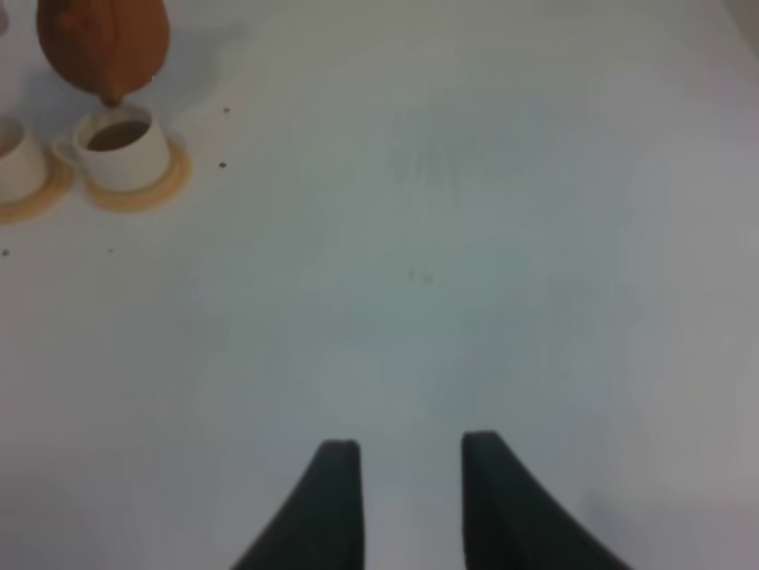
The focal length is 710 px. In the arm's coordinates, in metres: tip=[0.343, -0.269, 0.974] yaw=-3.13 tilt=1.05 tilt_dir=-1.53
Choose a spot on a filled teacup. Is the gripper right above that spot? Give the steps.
Filled teacup: pixel (120, 145)
Going straight down, the gripper lands: below the picture
Error right in the picture ≈ -0.181 m
Error up in the picture ≈ 0.313 m
Picture right, in the arm's axes = (cos(yaw), sin(yaw)) = (cos(-3.13), sin(-3.13)) = (-1.000, -0.012)
Picture up, in the arm's axes = (-sin(yaw), cos(yaw)) = (0.012, -1.000)
Move = error right × picture right + error up × picture up = -0.181 × (-1.000, -0.012) + 0.313 × (0.012, -1.000) = (0.185, -0.311) m
Target = tip + move = (0.343, -0.269) + (0.185, -0.311) = (0.528, -0.580) m
Distance to move = √(0.185² + (-0.311)²) = 0.362 m
Lined up (within 0.02 m)? 0.362 ≥ 0.02, so no
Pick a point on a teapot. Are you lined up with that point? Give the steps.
Teapot: pixel (101, 40)
Going straight down, the gripper lands: below the picture
Error right in the picture ≈ -0.167 m
Error up in the picture ≈ 0.317 m
Picture right, in the arm's axes = (cos(yaw), sin(yaw)) = (cos(-3.13), sin(-3.13)) = (-1.000, -0.012)
Picture up, in the arm's axes = (-sin(yaw), cos(yaw)) = (0.012, -1.000)
Move = error right × picture right + error up × picture up = -0.167 × (-1.000, -0.012) + 0.317 × (0.012, -1.000) = (0.171, -0.315) m
Target = tip + move = (0.343, -0.269) + (0.171, -0.315) = (0.514, -0.584) m
Distance to move = √(0.171² + (-0.315)²) = 0.358 m
Lined up (within 0.02 m)? 0.358 ≥ 0.02, so no
